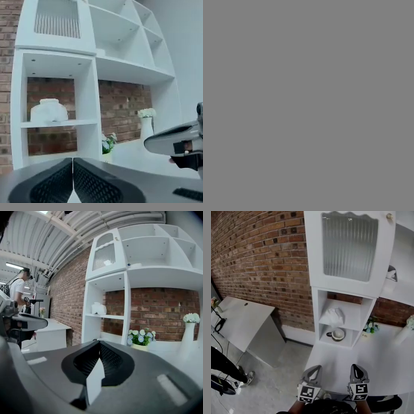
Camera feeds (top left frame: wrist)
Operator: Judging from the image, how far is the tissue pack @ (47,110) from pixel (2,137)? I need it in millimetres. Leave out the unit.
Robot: 408
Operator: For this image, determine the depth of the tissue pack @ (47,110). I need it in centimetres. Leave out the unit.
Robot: 29.7
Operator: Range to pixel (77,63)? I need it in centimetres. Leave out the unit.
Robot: 44.1
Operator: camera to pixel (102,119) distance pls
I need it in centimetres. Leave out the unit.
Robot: 77.9
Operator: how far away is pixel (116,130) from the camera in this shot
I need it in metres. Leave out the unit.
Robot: 0.836
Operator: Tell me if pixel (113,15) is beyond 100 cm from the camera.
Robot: no
